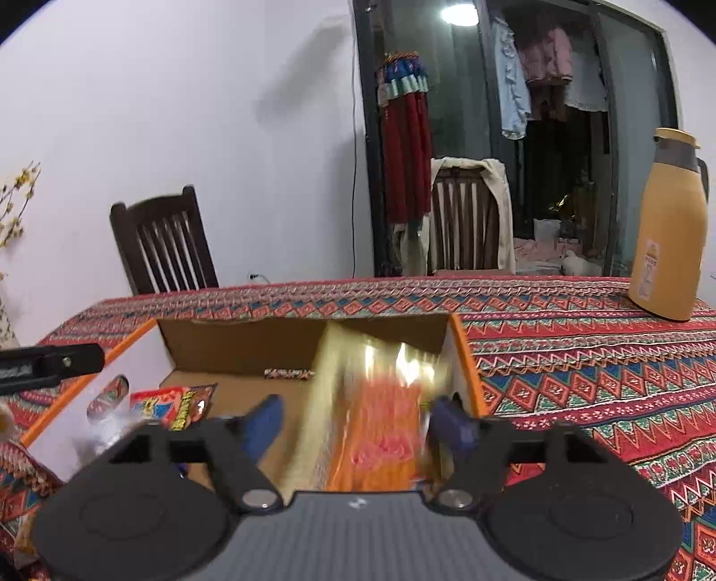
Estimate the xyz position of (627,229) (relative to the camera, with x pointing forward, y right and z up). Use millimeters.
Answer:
(1696, 1875, 650)

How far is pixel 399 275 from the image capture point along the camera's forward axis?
5.451 feet

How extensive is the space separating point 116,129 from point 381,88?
1.04 m

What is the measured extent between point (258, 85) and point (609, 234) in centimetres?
239.2

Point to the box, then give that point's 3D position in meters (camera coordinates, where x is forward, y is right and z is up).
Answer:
[107, 396], at (0.248, -0.243, -0.071)

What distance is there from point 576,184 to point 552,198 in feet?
1.22

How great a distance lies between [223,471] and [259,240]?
5.725ft

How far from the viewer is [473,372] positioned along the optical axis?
203 mm

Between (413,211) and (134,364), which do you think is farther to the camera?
(413,211)

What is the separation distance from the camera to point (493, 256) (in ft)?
4.85

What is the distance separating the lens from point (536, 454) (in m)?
0.07

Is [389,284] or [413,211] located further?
[413,211]

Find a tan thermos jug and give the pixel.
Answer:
(666,237)

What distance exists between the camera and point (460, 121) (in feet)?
5.25

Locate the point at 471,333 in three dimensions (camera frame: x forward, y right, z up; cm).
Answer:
(39.1, 13.7, -1.3)

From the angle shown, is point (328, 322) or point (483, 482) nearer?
point (483, 482)

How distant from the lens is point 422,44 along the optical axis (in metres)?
1.41

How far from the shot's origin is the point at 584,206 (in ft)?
9.45

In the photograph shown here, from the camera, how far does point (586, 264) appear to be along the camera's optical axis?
2.27m

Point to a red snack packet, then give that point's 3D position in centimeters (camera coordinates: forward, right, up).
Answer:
[165, 404], at (25.8, -17.5, -7.4)
